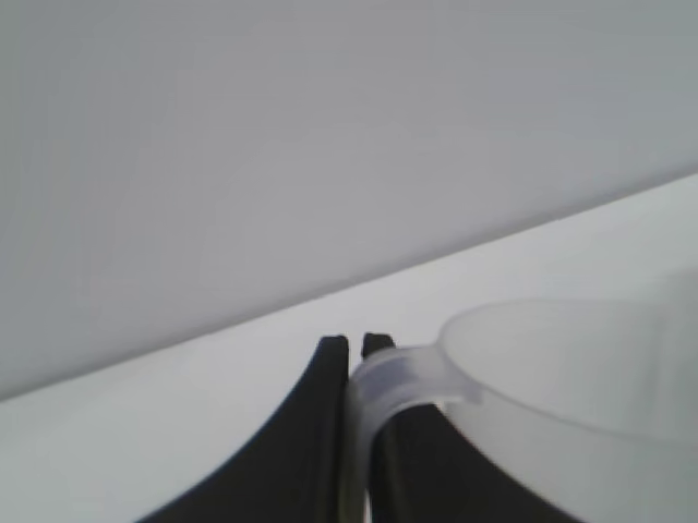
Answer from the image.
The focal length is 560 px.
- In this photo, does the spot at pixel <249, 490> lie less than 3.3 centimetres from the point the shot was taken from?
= No
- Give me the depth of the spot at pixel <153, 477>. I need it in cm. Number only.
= 28.8
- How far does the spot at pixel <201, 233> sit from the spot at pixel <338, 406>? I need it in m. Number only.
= 0.281
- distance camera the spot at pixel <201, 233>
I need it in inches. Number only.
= 13.9
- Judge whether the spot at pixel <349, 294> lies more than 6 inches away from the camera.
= Yes
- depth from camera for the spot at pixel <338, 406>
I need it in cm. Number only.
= 9.0
